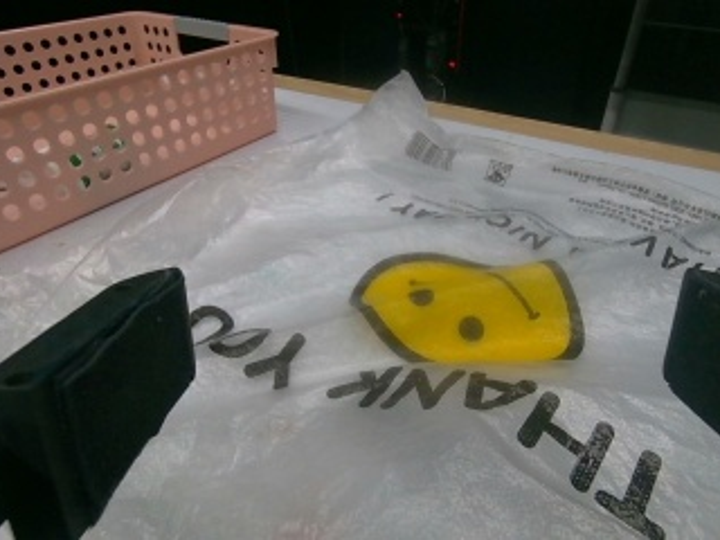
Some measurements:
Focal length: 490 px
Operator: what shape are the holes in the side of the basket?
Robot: The holes are round.
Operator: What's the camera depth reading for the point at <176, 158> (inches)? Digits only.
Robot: 15
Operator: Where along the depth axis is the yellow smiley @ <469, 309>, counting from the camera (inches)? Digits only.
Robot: 9
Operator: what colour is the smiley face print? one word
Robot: Yellow
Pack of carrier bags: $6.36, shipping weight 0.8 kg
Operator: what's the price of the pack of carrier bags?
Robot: $6.36
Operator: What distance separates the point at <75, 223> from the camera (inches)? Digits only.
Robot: 13
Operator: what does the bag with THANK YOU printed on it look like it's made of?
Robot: Thin translucent plastic
